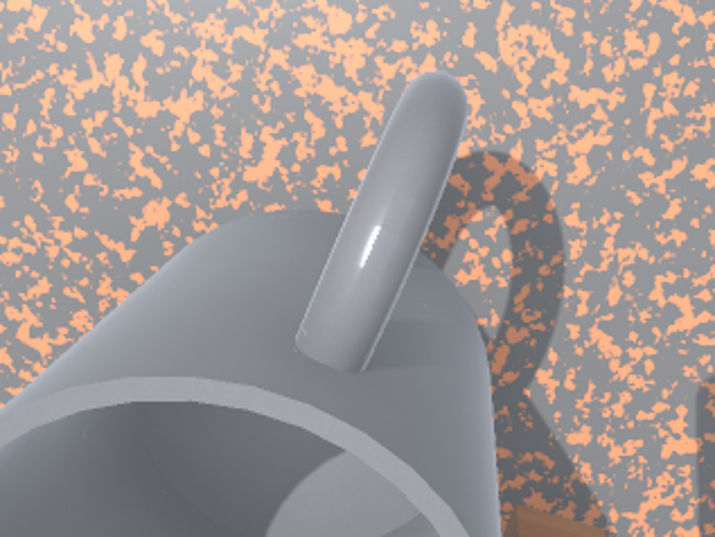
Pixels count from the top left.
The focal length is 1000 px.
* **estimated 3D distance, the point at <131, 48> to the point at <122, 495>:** 9cm
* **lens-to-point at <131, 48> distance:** 20cm
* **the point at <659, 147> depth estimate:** 20cm
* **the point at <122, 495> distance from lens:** 20cm
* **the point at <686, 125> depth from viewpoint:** 19cm
